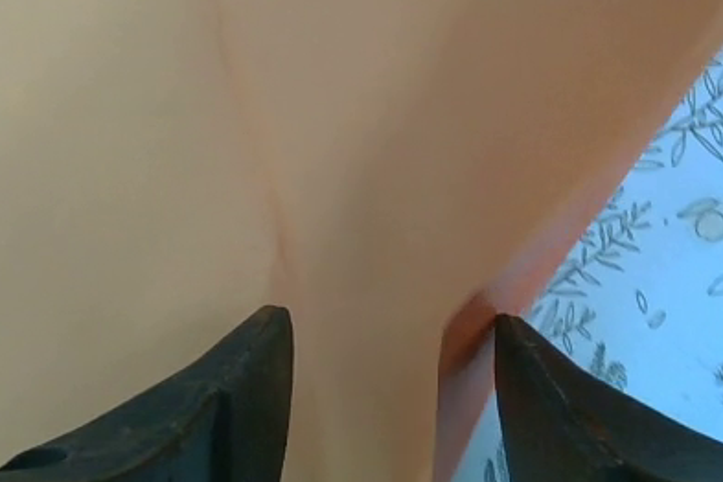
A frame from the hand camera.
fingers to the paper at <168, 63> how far approximately 3.6 in
